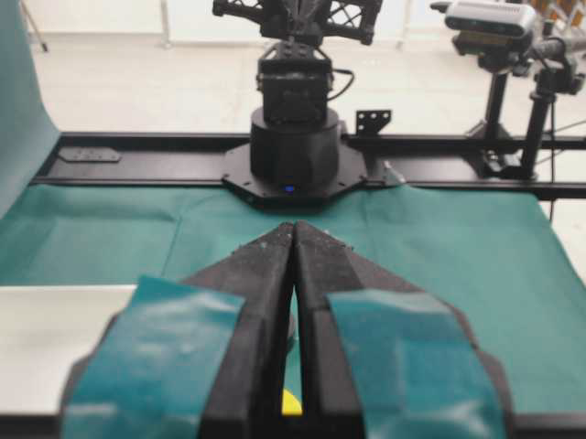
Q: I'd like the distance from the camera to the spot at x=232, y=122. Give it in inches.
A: 118.9 inches
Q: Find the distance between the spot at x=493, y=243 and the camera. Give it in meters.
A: 0.696 meters
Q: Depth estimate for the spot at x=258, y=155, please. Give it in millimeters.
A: 799 millimeters
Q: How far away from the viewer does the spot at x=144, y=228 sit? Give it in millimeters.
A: 729 millimeters
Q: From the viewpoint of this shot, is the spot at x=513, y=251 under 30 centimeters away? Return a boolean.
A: false
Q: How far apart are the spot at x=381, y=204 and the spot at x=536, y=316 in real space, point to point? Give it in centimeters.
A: 25.7 centimeters
